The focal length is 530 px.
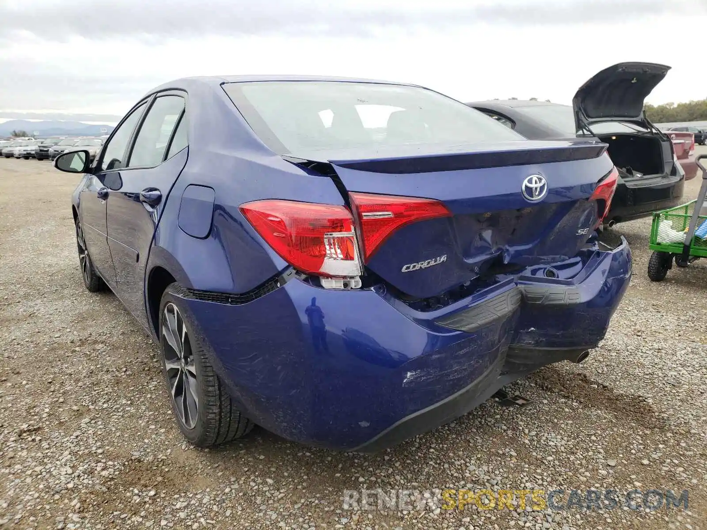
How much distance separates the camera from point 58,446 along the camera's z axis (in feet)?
7.79

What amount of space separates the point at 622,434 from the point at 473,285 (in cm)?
115

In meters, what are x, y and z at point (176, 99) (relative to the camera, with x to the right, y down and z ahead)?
(-0.90, -0.84, 2.66)

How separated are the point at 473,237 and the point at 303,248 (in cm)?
62

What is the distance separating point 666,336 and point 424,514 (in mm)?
2380

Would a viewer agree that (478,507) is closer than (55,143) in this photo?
Yes

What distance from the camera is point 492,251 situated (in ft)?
6.26

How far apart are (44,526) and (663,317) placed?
389 cm

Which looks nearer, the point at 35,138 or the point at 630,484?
the point at 630,484

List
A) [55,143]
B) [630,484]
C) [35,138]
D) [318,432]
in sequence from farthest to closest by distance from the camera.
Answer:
1. [35,138]
2. [55,143]
3. [630,484]
4. [318,432]

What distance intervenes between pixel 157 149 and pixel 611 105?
4726 mm

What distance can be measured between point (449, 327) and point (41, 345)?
3016 millimetres

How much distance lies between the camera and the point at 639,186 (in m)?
5.27

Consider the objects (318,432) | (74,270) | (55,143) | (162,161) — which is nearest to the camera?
(318,432)

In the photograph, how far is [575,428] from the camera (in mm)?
2422

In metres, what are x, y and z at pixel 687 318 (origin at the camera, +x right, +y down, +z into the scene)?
(2.39, 0.38, 3.76)

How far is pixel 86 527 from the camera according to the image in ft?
6.20

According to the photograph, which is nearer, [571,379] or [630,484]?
[630,484]

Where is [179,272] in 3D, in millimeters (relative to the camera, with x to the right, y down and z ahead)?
(-690, 29, 2084)

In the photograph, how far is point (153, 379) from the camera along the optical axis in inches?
118

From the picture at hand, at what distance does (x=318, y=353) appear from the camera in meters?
1.59

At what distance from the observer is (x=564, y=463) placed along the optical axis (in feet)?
7.15

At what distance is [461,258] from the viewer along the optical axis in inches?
71.8
